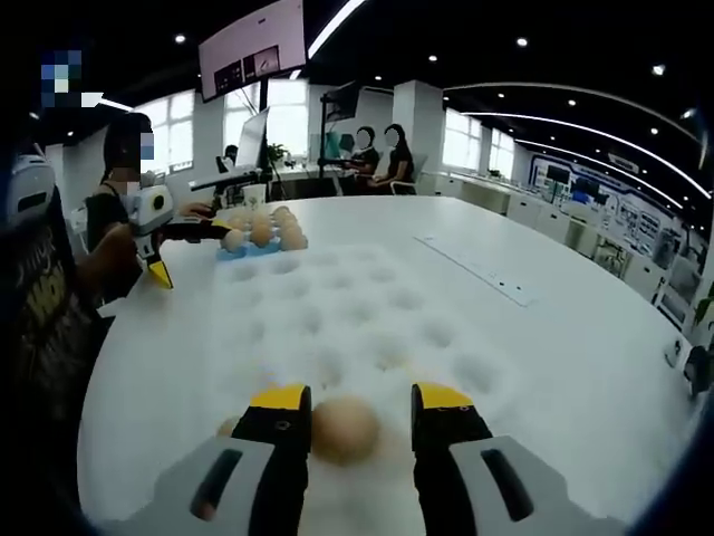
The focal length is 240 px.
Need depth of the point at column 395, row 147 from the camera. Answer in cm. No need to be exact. 209 cm.
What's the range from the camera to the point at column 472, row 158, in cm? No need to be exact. 547 cm.
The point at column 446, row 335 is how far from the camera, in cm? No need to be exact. 19 cm.
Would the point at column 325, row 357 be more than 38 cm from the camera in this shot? No.
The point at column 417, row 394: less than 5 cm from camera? No.
